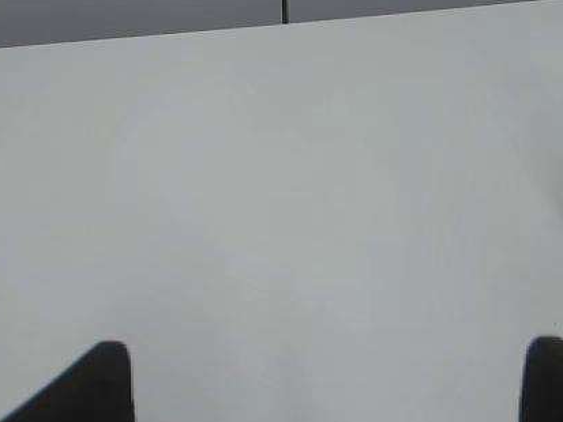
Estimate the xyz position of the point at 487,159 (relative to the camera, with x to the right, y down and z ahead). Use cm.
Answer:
(17.1, -4.2, 54.9)

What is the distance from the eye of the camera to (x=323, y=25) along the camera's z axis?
2.331ft

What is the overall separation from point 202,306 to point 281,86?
0.858 feet

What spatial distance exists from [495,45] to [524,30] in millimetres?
47

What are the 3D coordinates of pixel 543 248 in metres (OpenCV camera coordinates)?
(0.189, 0.027, 0.479)

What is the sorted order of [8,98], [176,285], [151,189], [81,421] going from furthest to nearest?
[8,98], [151,189], [176,285], [81,421]

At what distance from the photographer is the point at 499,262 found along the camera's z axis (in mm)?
470

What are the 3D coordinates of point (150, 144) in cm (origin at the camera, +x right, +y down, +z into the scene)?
(-11.1, -5.6, 57.3)

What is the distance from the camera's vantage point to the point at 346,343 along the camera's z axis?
16.74 inches

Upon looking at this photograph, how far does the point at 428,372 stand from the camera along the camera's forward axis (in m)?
0.408

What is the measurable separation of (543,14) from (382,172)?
12.79 inches

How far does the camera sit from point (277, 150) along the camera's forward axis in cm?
56.3

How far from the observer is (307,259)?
47.6 cm

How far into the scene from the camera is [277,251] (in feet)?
1.585

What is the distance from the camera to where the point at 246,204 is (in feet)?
1.699

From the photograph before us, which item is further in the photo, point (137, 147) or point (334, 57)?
point (334, 57)

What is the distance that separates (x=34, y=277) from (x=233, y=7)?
40.9 centimetres

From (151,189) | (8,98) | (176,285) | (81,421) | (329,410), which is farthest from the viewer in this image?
(8,98)

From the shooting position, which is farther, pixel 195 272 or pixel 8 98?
pixel 8 98

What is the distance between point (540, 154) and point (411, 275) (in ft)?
0.596

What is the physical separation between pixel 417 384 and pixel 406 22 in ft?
1.437

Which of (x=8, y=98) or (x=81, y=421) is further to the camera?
(x=8, y=98)

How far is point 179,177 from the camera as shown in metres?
0.543
